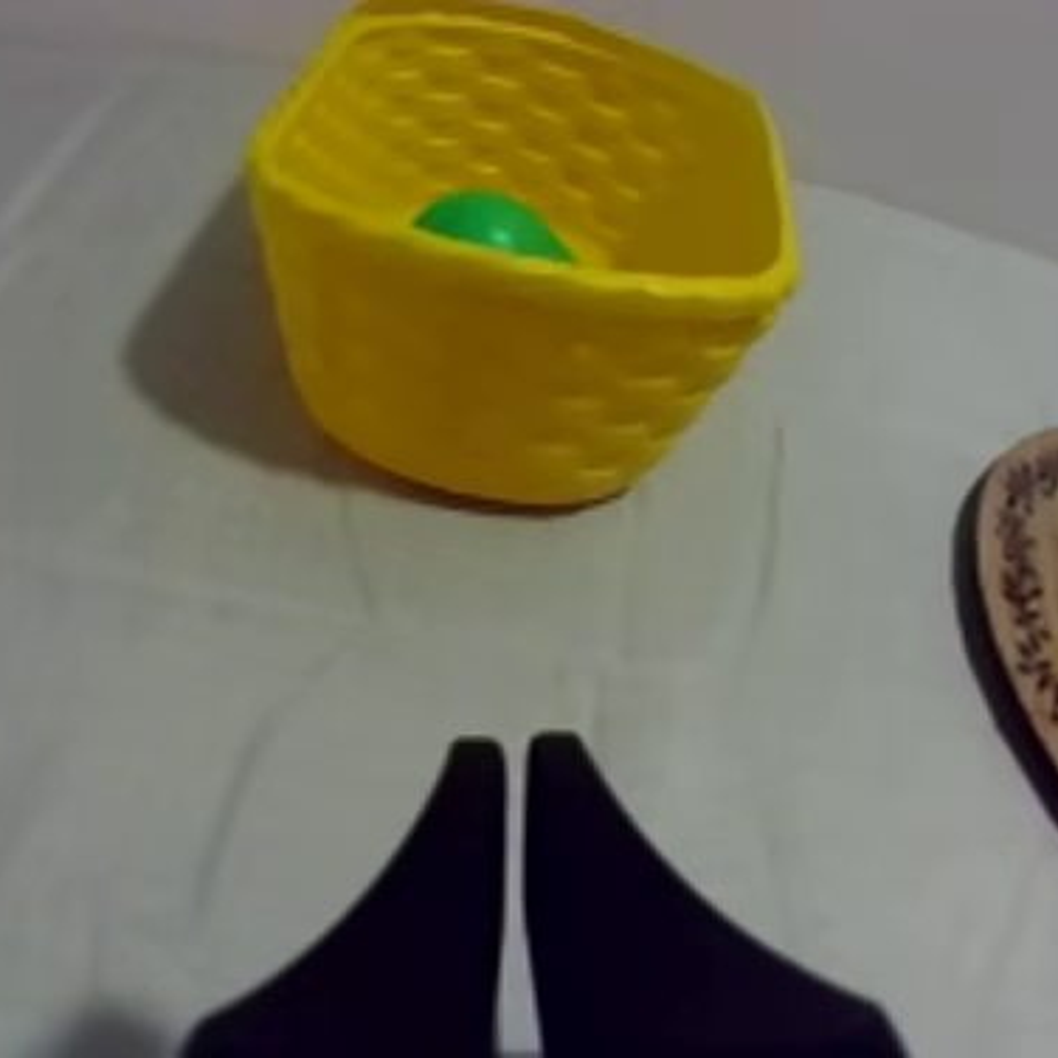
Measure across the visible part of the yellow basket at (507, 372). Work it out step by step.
True span ≈ 17.6 cm
Edges: (252, 158), (750, 345)
Apparent span = √((750 − 252)² + (345 − 158)²) = 532 px
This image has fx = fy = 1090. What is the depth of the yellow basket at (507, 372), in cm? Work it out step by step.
Depth = focal length × true span ÷ apparent span = 1090 × 17.6 ÷ 532 = 36.1 cm
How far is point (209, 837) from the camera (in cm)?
29.1
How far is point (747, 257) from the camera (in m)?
0.386
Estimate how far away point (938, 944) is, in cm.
31.3
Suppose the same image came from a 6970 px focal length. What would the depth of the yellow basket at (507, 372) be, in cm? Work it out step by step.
Depth = focal length × true span ÷ apparent span = 6970 × 17.6 ÷ 532 = 230.6 cm
